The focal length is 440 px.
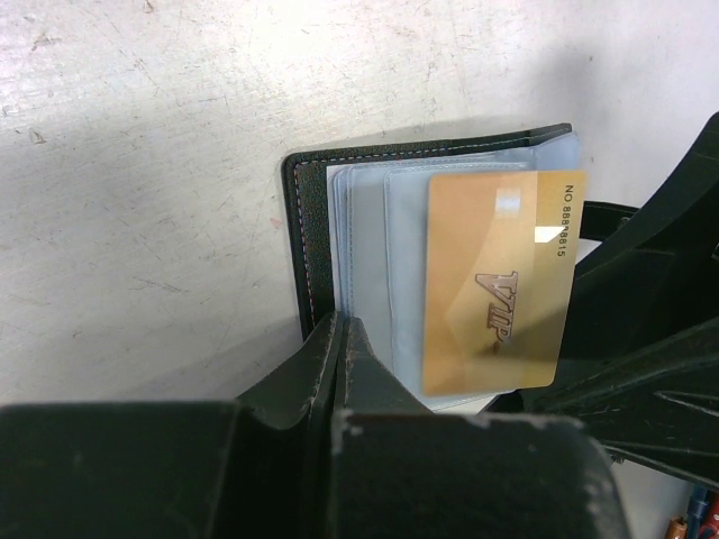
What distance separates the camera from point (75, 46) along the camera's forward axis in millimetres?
96

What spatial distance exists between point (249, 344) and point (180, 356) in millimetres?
21

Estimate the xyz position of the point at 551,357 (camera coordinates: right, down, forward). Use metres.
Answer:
(0.076, 0.032, 0.172)

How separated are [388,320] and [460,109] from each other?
89 mm

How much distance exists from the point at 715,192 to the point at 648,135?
0.169 metres

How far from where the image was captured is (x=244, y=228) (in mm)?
128

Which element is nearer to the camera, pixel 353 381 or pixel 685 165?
pixel 353 381

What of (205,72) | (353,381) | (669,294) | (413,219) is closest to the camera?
(353,381)

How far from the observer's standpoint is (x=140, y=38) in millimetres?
103

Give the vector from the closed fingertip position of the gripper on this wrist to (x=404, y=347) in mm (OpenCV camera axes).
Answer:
(22, 9, 11)

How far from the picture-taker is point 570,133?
0.195m

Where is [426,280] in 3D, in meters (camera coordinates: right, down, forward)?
(0.024, 0.002, 0.153)

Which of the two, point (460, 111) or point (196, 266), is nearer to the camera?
point (196, 266)

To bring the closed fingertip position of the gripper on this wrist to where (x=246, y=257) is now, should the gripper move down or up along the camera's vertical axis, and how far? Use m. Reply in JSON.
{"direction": "up", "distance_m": 0.022}

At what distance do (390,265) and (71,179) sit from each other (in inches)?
3.66

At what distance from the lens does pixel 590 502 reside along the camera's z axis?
0.030 m

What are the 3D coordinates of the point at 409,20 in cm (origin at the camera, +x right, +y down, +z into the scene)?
(1.8, -8.7, 15.1)

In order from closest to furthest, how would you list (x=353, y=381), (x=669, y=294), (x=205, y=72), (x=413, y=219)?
(x=353, y=381) < (x=205, y=72) < (x=413, y=219) < (x=669, y=294)

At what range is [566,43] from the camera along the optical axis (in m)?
0.212

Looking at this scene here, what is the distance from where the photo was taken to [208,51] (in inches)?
4.44

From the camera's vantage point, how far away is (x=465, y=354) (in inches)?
6.51

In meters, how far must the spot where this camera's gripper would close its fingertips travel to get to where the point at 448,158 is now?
0.069

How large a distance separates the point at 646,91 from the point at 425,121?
203 millimetres

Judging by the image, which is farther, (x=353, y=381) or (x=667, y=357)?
(x=667, y=357)

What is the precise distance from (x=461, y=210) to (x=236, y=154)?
74 mm

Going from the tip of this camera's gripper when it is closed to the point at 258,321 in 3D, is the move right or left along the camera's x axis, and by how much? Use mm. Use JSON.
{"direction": "left", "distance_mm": 25}

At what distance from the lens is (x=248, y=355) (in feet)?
0.448
